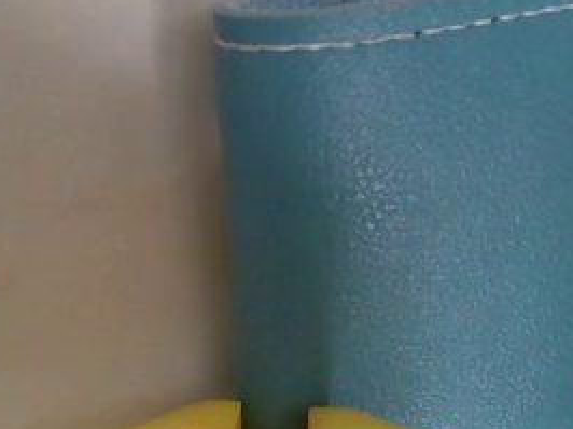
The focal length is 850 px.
What's the camera's distance to point 412,184?
(A) 15.7 cm (B) 8.6 cm

(B)

Is point 548,145 in excess of 20 cm from the lens?
(A) Yes (B) No

(B)

Let me know the depth of point 227,417.
(A) 8.7 cm (B) 2.0 cm (C) 1.0 cm (D) 4.2 cm

(A)

Give the 3D distance separating point 328,22 and point 412,184.
(A) 1.9 cm (B) 4.2 cm

(A)

Point 352,307: more than 5 cm from the lens or not?
(A) No (B) Yes

(B)

Estimate the distance from the camera to point 328,22.
(A) 15.3 cm (B) 7.6 cm

(B)

From where this photo was taken, how far away is point 218,147?
(A) 4.0 cm (B) 8.8 cm

(B)

